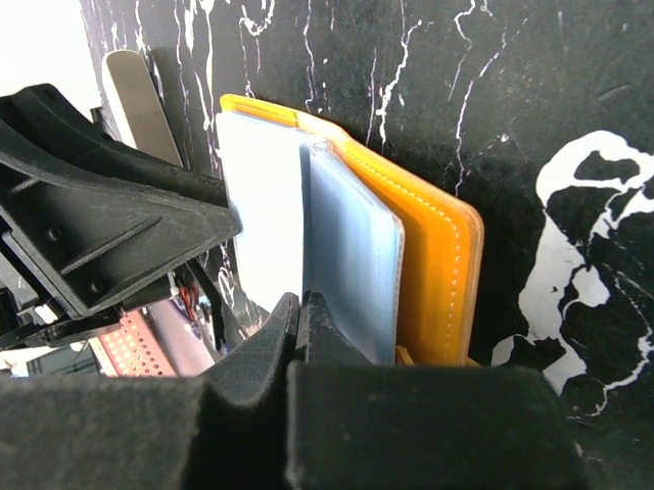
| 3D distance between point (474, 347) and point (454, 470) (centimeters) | 10.1 |
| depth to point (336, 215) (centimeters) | 13.3 |
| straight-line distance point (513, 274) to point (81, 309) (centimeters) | 18.6 |
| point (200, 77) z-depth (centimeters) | 23.9 |
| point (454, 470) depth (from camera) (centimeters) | 2.9 |
